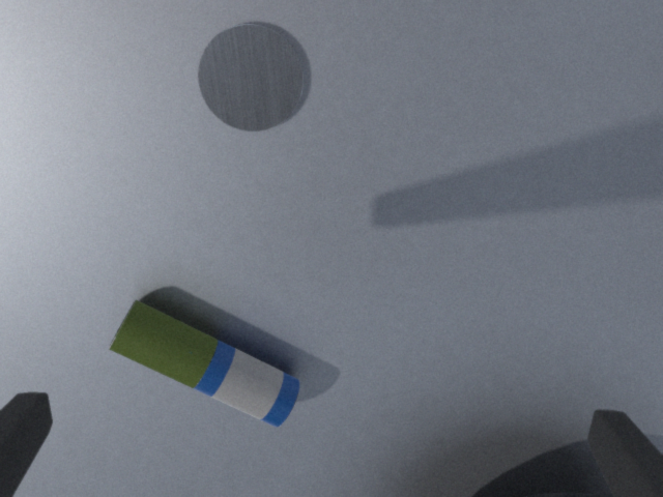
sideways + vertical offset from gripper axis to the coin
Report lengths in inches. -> Left by 0.7 inches, up by 1.8 inches.
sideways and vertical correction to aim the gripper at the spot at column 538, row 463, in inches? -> Right by 2.6 inches, down by 2.8 inches.
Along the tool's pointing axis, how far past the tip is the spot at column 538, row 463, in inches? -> 2.6 inches.
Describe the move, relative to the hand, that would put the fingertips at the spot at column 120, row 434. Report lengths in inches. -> Left by 2.4 inches, down by 2.2 inches, forward by 2.4 inches.
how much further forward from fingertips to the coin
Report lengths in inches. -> 2.4 inches.
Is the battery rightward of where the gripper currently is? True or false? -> False.
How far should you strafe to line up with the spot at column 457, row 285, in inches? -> Right by 1.4 inches.
